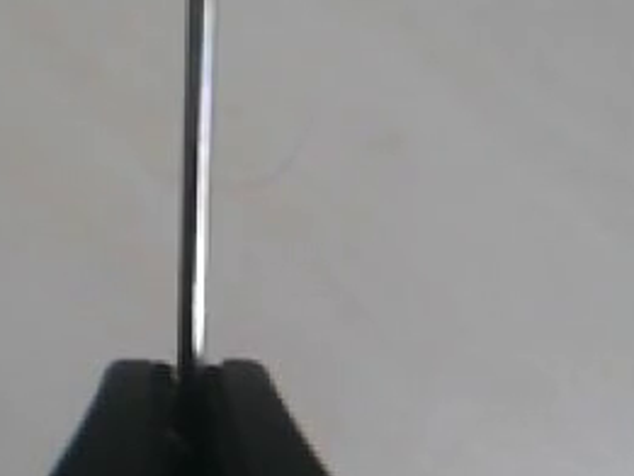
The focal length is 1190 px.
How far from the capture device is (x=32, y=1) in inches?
11.47

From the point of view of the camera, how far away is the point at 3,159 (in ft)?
0.946

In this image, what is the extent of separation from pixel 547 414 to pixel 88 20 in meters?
0.171

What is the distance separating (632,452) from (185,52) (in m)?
0.176

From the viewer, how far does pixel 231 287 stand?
0.315m

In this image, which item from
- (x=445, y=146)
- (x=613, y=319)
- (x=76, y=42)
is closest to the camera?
(x=76, y=42)

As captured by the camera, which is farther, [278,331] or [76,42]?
[278,331]

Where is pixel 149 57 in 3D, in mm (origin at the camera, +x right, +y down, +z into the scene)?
(-43, -47, 305)

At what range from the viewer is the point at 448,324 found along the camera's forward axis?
0.343 metres

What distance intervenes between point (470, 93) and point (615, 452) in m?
0.112

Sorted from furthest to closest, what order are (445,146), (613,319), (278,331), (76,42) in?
(613,319) → (445,146) → (278,331) → (76,42)

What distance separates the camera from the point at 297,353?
32.3 centimetres

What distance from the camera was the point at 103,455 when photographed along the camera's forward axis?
9.6 cm

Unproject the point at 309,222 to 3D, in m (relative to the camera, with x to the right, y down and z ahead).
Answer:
(-0.002, -0.004, 0.325)

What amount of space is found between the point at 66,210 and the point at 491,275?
0.410 ft

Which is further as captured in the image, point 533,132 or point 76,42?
point 533,132

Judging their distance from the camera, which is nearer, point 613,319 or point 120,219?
point 120,219

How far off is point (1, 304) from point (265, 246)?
7.2 centimetres

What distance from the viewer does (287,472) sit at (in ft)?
0.313

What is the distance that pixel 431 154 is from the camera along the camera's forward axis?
1.121 feet

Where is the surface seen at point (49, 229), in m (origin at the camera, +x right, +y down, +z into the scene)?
(-0.066, -0.002, 0.294)

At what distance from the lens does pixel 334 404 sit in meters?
0.328

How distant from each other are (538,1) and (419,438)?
131 millimetres
